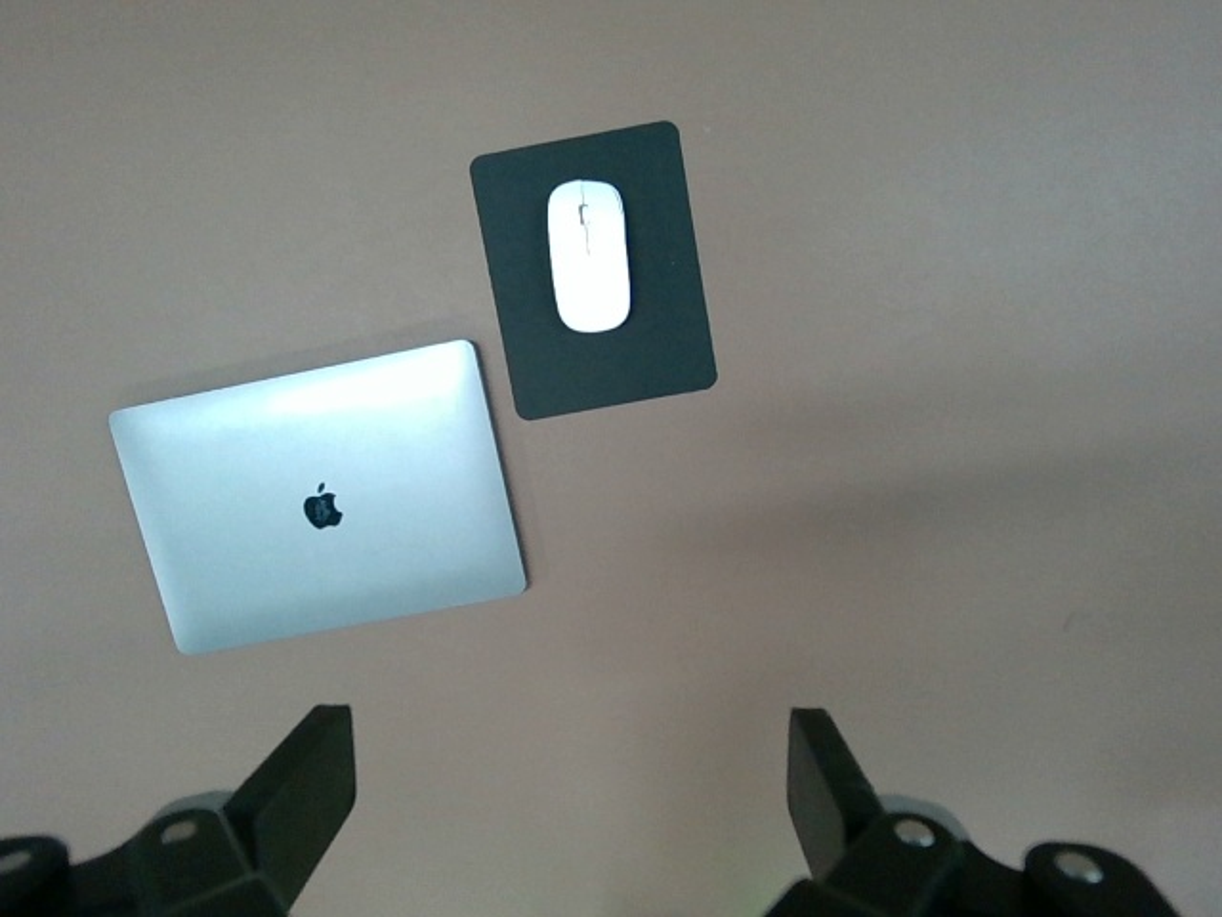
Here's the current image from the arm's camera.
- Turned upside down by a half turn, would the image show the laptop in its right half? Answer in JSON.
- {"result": "yes"}
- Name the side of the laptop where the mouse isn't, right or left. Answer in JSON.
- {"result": "left"}
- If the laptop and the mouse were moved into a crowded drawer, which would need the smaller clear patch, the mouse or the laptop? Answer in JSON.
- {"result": "the mouse"}
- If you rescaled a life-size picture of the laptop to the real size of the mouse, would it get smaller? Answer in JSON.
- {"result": "yes"}
